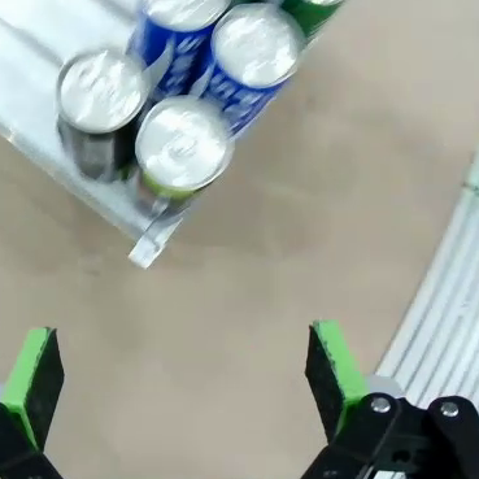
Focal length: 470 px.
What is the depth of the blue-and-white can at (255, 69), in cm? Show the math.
Actual size ≈ 4.8 cm
Endpoints: (214, 33), (278, 90)
Size in the image = √((278 - 214)² + (90 - 33)²) = 86 px
Depth = focal length · actual size / size in the image = 470 · 4.8 / 86 = 26.2 cm
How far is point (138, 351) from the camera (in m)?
0.347
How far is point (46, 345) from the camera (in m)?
0.129
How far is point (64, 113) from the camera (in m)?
0.250
